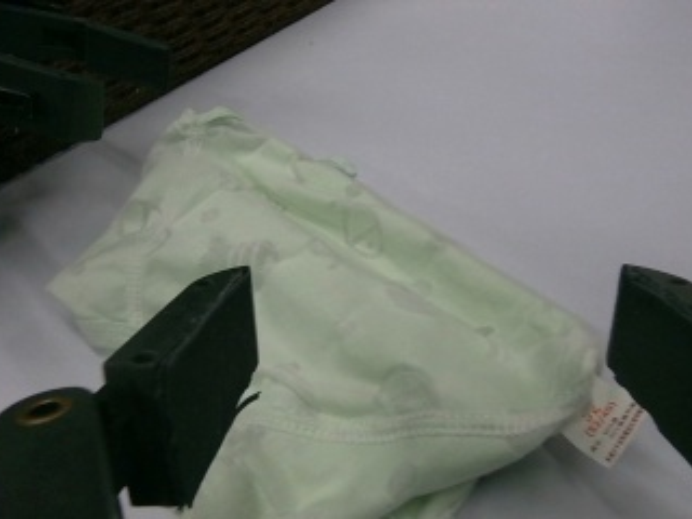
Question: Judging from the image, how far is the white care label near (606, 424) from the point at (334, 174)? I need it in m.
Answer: 0.144 meters.

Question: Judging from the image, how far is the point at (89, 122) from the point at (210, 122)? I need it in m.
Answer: 0.077 meters.

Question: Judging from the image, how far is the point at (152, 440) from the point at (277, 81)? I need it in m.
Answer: 0.306 meters.

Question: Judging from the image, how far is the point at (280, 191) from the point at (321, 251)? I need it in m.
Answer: 0.052 meters.

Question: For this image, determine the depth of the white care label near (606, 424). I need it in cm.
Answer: 12.7 centimeters.

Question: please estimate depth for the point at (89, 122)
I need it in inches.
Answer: 7.0 inches.

